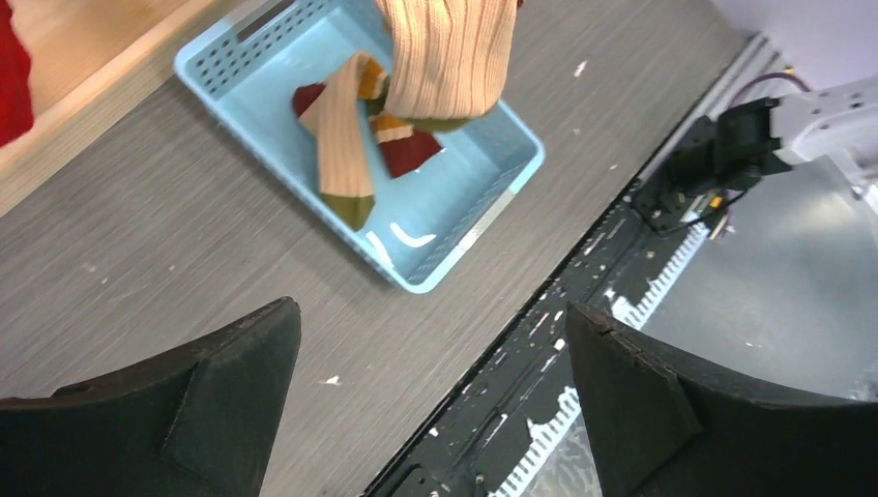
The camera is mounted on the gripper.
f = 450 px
Input: Looking at this image, if the gripper moves 50 centimeters forward, will the fingertips travel beyond the blue basket at (440, 204)? True or false?
Output: true
Input: Which way does the blue basket at (440, 204) need to move relative to the camera to reach the beige sock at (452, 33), farther or closer?
Output: closer
Input: Which direction in the image, down or up, should the blue basket at (440, 204) be moved toward the beige sock?
Output: up
